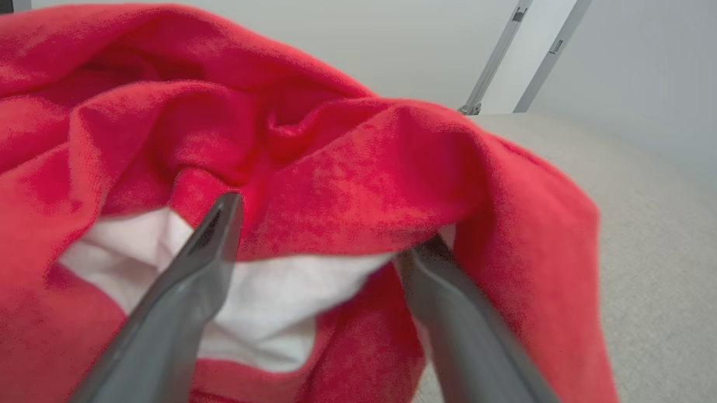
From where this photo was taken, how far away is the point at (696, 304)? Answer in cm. I'd say 32.4 centimetres.
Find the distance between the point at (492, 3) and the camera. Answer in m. Looks like 0.952 metres.
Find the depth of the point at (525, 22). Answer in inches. The depth is 39.7 inches.
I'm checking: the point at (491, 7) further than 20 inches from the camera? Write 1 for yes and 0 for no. 1
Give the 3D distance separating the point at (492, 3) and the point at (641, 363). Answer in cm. The distance is about 93.2 centimetres.
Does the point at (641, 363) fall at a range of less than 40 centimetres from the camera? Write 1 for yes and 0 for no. 1
